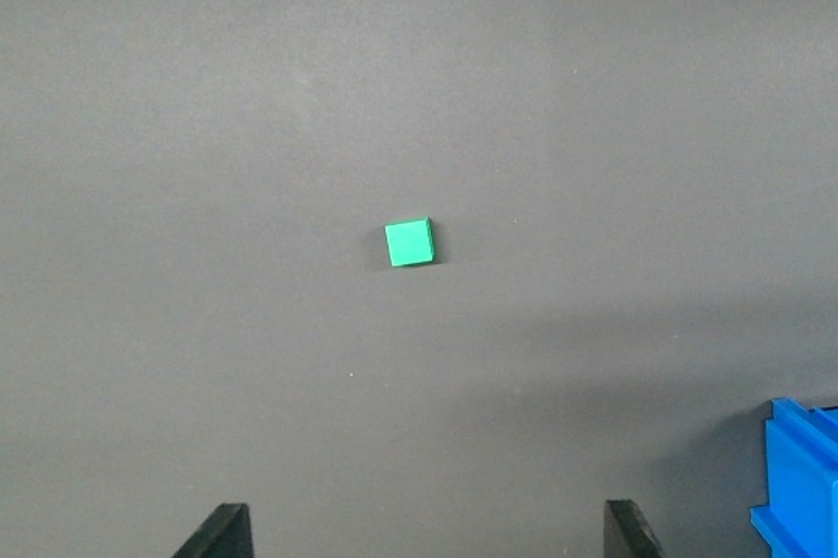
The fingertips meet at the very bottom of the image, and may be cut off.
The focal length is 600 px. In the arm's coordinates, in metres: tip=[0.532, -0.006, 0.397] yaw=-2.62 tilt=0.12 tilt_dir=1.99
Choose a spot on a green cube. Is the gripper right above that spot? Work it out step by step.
Green cube: at (409, 238)
Going straight down, the gripper lands at: (462, 294)
Gap right in the picture ~ -0.043 m
Gap up in the picture ~ 0.054 m
Picture right, in the arm's axes = (cos(yaw), sin(yaw)) = (cos(-2.62), sin(-2.62)) = (-0.867, -0.498)
Picture up, in the arm's axes = (-sin(yaw), cos(yaw)) = (0.498, -0.867)
Move = gap right * picture right + gap up * picture up = -0.043 * (-0.867, -0.498) + 0.054 * (0.498, -0.867) = (0.064, -0.025) m
Target = tip + move = (0.532, -0.006) + (0.064, -0.025) = (0.596, -0.031) m
Distance to move = sqrt(0.064**2 + (-0.025)**2) = 0.069 m
Lined up (within 0.02 m)? 0.069 >= 0.02, so no
